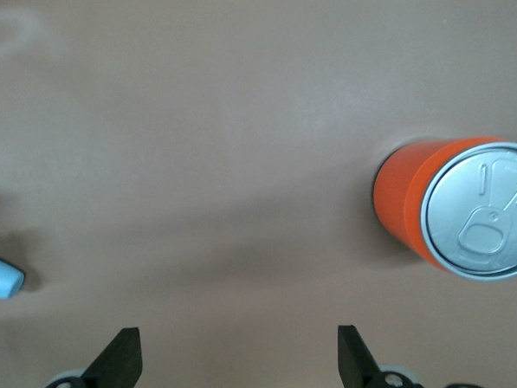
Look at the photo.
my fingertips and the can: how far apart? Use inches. 13.6
